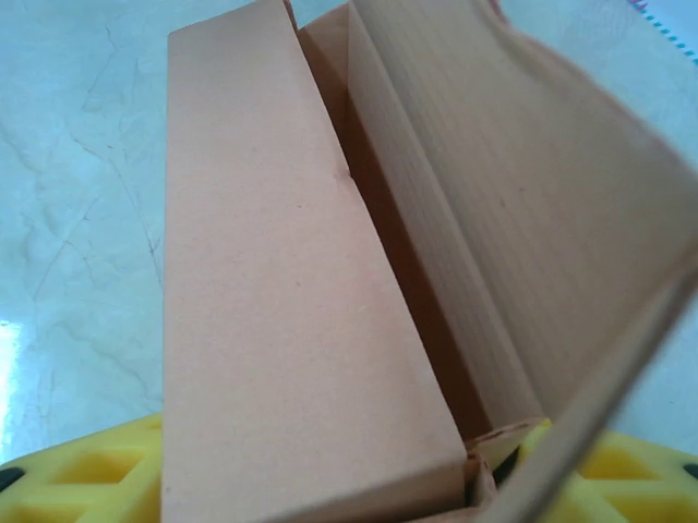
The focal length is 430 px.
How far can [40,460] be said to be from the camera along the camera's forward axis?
6.6 centimetres

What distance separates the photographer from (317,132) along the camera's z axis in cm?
9.3

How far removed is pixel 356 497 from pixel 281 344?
0.075 ft

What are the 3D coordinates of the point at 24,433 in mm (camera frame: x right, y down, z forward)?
(-117, 62, 155)

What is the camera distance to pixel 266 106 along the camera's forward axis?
4.01 inches

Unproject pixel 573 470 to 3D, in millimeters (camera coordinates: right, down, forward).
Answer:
(36, 33, 67)

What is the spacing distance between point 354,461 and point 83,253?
0.627 feet

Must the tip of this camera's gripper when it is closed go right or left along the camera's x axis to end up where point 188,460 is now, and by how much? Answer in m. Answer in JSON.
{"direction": "left", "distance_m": 0.022}

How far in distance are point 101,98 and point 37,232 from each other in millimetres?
101

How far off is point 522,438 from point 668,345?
19.3 centimetres

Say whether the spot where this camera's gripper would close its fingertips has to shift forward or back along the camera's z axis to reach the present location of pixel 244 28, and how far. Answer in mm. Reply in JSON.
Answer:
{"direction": "forward", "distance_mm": 33}

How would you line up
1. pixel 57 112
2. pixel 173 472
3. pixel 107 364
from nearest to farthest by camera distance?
pixel 173 472
pixel 107 364
pixel 57 112

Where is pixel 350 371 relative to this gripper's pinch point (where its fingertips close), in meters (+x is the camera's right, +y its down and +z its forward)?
(-0.001, -0.020, -0.033)

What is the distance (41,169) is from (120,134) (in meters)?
0.044

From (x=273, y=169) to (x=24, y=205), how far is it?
18.6cm

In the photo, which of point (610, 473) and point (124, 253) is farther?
point (124, 253)

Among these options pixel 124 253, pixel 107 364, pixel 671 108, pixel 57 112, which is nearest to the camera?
pixel 107 364

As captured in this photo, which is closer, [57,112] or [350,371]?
[350,371]

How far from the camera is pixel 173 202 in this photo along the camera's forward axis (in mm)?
86

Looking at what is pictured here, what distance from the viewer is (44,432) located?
0.513ft

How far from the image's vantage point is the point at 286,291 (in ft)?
0.228

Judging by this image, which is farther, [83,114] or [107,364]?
[83,114]

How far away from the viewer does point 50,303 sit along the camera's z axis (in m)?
0.183

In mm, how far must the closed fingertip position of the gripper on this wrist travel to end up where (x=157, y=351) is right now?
116

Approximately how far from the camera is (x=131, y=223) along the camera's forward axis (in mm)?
210

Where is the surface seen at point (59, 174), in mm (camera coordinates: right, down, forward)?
(-148, -46, 220)

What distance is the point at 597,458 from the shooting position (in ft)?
0.225
